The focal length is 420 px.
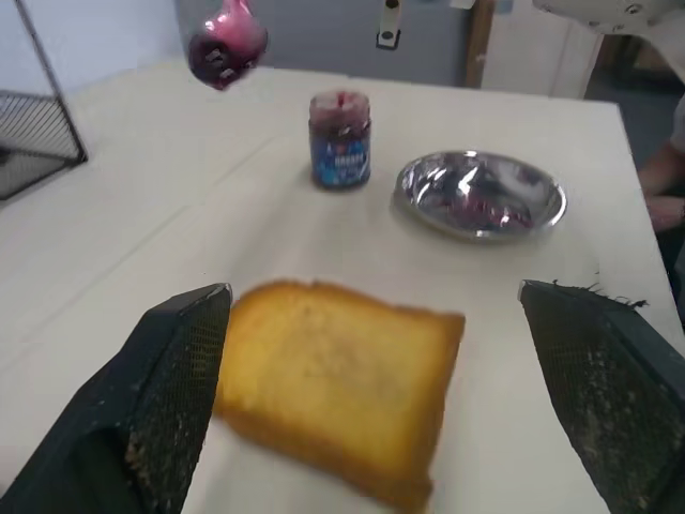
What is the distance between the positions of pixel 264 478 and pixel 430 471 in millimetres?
79

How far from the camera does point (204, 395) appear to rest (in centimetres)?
8.3

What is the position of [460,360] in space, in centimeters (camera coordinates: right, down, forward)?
(7.0, 6.0, 25.4)

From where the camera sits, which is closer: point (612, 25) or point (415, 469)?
point (415, 469)

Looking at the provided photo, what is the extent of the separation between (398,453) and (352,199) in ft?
0.82

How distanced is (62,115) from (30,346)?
274 millimetres

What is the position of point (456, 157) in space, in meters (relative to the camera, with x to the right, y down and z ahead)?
(0.105, -0.095, 0.393)

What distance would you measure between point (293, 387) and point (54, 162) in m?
0.42

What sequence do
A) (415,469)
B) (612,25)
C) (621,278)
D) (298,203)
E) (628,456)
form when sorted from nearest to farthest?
(628,456) → (415,469) → (612,25) → (621,278) → (298,203)

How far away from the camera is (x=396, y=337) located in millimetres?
233

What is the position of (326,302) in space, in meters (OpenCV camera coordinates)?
(-0.010, 0.026, 0.256)

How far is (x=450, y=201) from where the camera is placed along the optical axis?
1.228ft

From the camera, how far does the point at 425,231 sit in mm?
352

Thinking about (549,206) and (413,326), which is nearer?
(413,326)

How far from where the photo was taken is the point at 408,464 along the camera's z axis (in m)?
0.18

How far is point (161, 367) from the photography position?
0.06 meters

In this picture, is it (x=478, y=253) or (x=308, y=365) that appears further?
(x=478, y=253)

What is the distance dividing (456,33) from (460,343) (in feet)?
2.95

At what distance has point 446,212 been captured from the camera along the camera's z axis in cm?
36.2

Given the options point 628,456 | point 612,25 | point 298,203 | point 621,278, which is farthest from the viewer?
point 298,203

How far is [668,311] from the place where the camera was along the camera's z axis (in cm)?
28.1

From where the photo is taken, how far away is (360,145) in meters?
0.37

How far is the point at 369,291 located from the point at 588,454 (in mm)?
225
